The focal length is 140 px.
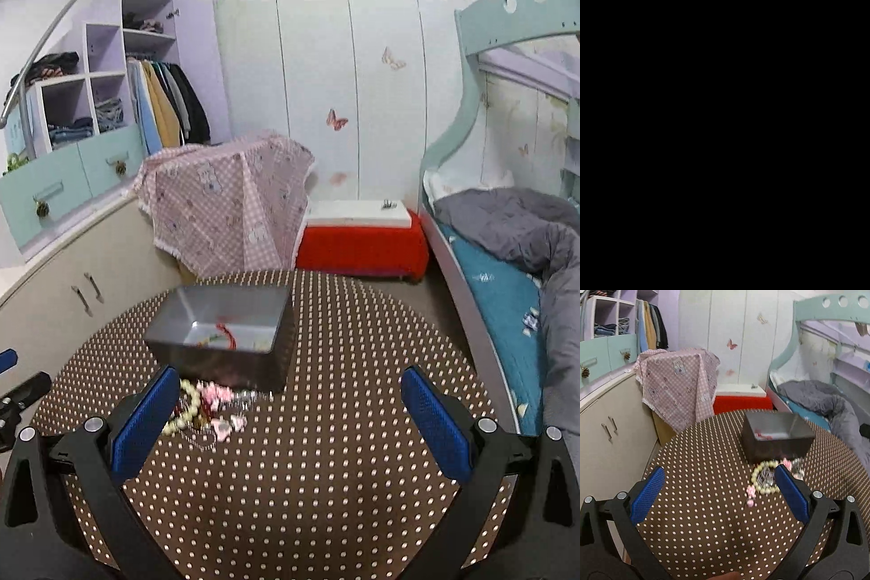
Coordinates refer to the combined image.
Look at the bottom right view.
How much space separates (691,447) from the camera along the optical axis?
293 mm

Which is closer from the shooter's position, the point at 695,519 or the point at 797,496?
the point at 797,496

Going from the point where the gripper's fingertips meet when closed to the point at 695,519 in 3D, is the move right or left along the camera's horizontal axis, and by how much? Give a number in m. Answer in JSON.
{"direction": "left", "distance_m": 0.036}

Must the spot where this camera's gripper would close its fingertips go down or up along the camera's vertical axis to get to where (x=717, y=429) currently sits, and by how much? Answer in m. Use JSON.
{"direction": "up", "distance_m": 0.041}

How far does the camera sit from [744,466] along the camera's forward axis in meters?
0.26

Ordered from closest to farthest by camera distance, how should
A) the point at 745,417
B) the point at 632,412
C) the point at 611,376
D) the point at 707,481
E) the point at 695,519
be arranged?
the point at 695,519 → the point at 707,481 → the point at 745,417 → the point at 611,376 → the point at 632,412

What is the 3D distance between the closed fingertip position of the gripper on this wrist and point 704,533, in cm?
11.6

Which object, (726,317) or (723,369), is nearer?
(726,317)

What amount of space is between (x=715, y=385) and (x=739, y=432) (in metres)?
1.15

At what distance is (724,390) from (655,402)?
29.19 inches

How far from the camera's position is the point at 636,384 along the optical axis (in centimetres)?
75.3

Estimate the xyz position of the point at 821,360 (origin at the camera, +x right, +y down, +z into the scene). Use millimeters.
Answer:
(1421, -1042, 1410)

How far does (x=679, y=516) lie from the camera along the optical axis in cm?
17.3

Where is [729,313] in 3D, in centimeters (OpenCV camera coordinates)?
(6.3, -133.3, 107.9)

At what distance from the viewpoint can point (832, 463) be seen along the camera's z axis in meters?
0.26

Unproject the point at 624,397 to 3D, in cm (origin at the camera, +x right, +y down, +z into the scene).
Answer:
(-59.7, -21.5, 63.8)

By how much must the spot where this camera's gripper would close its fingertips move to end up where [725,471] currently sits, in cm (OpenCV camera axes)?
(0.6, 4.0, 11.8)

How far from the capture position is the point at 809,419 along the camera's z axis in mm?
984

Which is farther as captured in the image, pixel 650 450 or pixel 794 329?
pixel 794 329

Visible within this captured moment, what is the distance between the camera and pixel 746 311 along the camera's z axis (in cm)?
106.8

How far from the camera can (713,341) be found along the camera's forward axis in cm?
128.9

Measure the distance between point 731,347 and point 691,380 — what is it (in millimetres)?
858

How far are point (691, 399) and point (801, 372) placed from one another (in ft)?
5.11

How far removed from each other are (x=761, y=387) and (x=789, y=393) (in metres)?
0.51

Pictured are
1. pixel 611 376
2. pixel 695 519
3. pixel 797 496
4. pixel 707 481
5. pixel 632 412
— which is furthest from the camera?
pixel 632 412

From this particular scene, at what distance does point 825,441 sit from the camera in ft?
1.08

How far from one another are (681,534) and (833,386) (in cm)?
197.9
